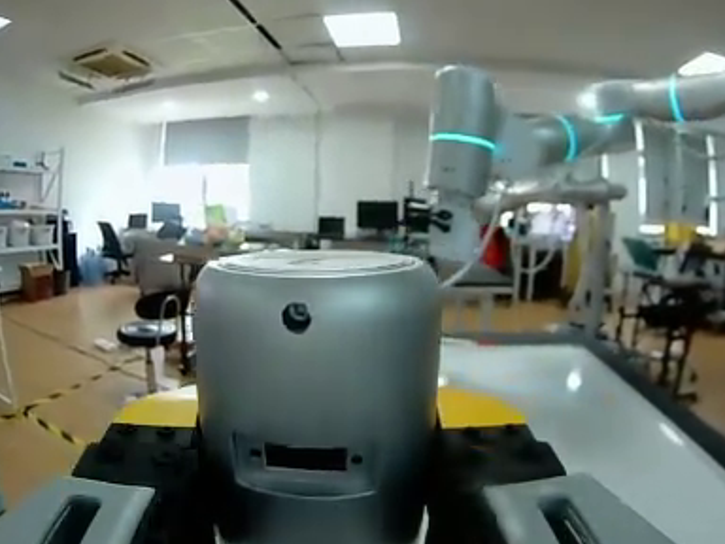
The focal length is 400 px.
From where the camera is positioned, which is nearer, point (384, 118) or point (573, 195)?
point (573, 195)

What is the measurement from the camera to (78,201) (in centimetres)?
419.5

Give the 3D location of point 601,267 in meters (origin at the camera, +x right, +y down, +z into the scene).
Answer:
(1.434, 0.017, 2.099)

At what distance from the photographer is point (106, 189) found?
15.221ft

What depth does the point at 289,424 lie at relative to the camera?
6.9cm

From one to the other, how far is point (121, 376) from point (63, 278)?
8.227 feet

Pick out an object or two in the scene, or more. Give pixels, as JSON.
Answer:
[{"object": "probe", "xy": [320, 486]}]

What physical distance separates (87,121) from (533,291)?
20.054 ft

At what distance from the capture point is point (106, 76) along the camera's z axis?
344.5 cm

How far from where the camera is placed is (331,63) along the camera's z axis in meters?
3.71

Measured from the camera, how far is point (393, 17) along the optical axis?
8.997 feet

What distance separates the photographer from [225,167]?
4986 millimetres

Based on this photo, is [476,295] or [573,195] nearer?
[476,295]

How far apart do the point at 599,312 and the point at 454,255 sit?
81.41 inches

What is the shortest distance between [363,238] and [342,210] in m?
0.46

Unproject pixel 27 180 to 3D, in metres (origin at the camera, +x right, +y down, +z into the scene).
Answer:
(-3.968, -0.950, 3.430)

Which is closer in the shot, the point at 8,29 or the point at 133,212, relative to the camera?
the point at 8,29

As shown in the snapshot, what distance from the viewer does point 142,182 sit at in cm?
520.3
